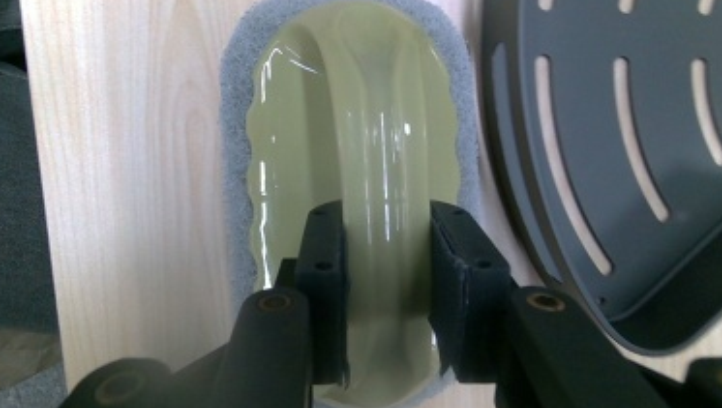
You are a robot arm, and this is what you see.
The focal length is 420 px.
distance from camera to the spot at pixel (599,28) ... 20.8 cm
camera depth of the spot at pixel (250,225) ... 11.6 cm
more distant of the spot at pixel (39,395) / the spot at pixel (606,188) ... the spot at pixel (39,395)
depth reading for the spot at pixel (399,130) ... 9.2 cm
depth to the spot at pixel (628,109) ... 21.5 cm
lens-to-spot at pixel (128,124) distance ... 19.2 cm
